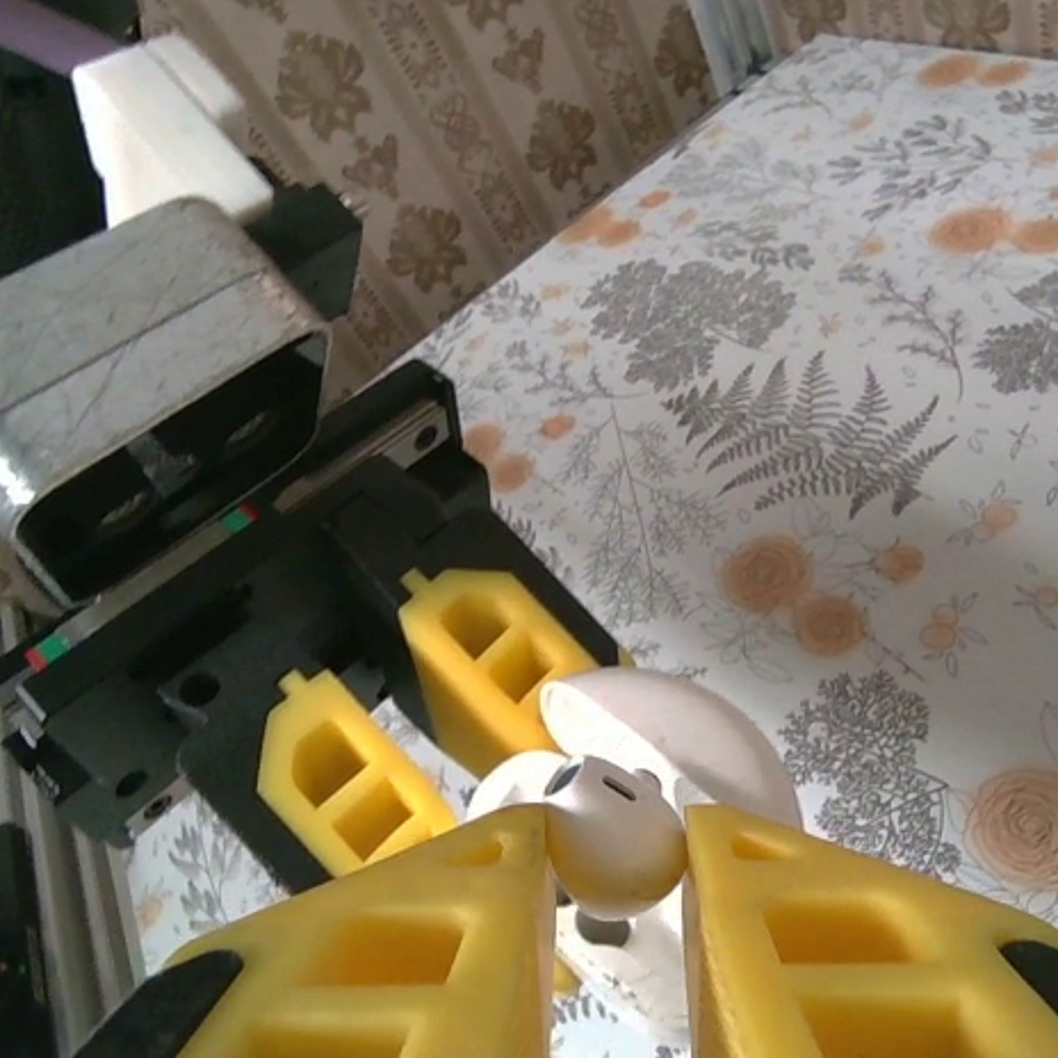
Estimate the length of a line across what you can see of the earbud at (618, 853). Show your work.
True size ~ 1.5 cm
Endpoints: (603, 759), (628, 914)
Apparent size = sqrt((628 - 603)**2 + (914 - 759)**2) = 157 px
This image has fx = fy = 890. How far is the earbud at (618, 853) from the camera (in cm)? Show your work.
Distance = focal length * true size / apparent size = 890 * 1.5 / 157 = 8.5 cm
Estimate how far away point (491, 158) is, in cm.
70.0
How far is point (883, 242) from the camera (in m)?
0.506
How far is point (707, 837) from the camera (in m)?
0.081
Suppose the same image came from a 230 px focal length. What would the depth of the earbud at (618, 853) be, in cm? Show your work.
Distance = focal length * true size / apparent size = 230 * 1.5 / 157 = 2.2 cm
